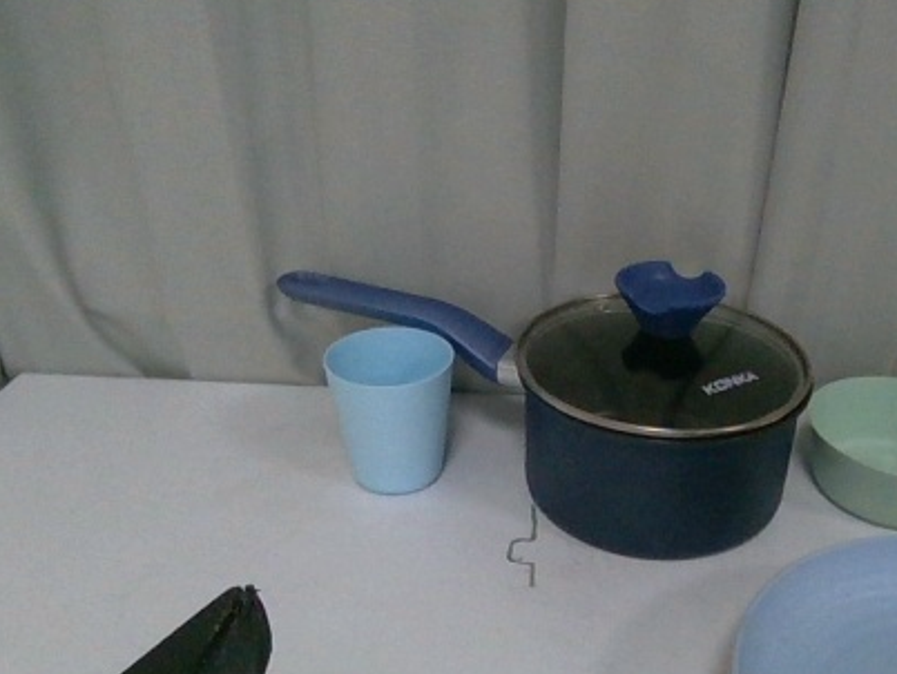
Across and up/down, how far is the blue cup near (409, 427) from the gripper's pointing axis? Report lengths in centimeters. Left: 7.9 cm, then down: 20.0 cm.
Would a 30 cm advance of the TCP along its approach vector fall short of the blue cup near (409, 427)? Yes.
